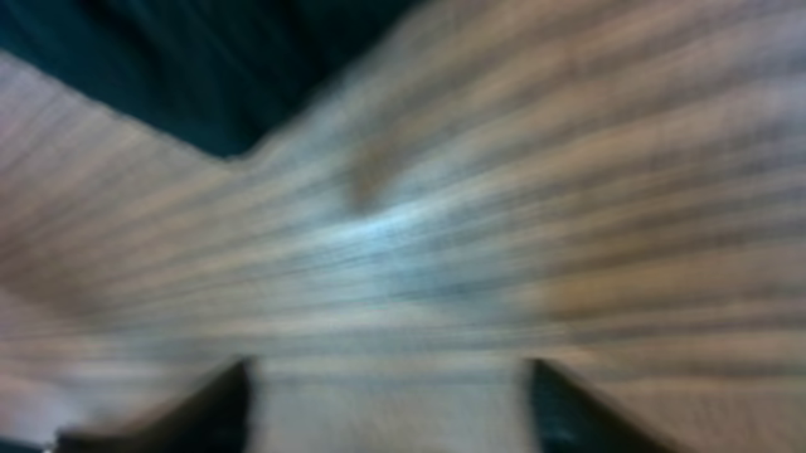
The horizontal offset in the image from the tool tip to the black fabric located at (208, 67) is 4 cm left.
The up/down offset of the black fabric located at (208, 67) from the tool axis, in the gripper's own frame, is 7 cm up.
